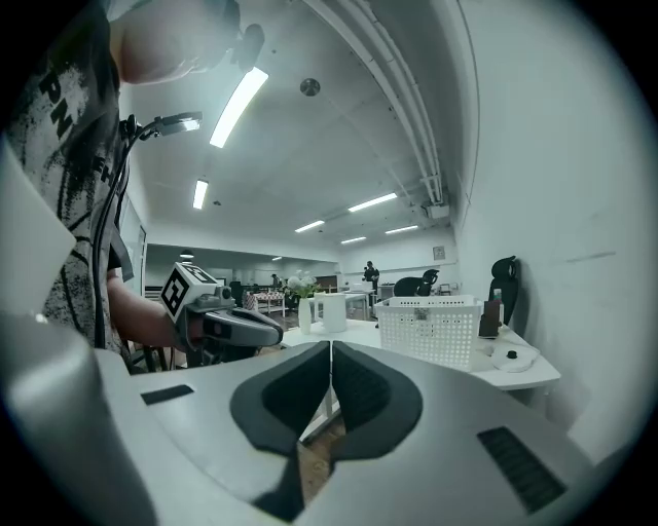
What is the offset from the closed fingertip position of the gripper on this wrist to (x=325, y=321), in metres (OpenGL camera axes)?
(-0.031, -0.302, -0.828)

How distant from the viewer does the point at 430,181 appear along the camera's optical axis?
8.742ft

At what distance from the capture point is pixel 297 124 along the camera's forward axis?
7.087 ft

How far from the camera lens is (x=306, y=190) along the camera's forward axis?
168.65 inches

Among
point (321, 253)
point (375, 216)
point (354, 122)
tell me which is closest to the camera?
point (354, 122)

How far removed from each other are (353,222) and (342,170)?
306.6cm

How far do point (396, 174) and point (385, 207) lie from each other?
174.6 cm

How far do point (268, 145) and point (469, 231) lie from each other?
4.222 meters

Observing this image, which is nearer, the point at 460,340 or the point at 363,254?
the point at 460,340

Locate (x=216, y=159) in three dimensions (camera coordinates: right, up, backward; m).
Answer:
(-2.527, 2.296, -2.574)

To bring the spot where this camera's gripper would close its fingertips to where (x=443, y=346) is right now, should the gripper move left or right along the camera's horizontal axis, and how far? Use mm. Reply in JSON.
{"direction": "right", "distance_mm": 349}

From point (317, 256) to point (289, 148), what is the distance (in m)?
4.617

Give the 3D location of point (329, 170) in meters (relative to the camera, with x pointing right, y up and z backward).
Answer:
(-0.050, 2.298, -3.460)

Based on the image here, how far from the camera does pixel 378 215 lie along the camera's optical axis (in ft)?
18.886

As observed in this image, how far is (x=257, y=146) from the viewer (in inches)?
98.68

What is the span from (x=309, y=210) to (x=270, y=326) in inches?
226.39

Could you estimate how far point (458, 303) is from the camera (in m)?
0.543

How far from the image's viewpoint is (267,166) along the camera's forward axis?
3159 mm

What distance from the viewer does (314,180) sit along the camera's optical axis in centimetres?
384.5

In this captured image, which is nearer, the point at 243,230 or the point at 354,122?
the point at 354,122

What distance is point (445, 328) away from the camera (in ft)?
1.259

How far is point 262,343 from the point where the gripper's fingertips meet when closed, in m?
0.125

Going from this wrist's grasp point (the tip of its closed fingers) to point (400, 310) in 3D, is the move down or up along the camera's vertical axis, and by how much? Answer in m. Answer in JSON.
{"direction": "down", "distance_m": 0.101}

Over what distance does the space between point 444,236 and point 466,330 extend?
244.29 inches

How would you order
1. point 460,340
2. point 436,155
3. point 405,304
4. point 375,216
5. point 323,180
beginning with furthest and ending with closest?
point 375,216 > point 323,180 > point 436,155 > point 405,304 > point 460,340

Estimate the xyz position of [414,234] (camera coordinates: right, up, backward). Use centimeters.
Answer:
(321.8, 113.7, -555.3)

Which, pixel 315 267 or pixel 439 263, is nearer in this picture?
pixel 439 263
